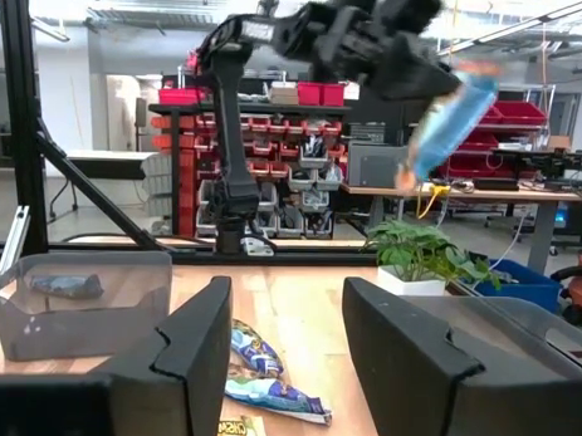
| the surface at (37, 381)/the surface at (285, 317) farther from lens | the surface at (285, 317) |
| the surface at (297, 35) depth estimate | 51.0cm |
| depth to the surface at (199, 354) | 6.3cm |
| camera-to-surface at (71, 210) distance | 417.3cm |
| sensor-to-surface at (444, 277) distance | 54.7cm |
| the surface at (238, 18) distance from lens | 64.1cm |
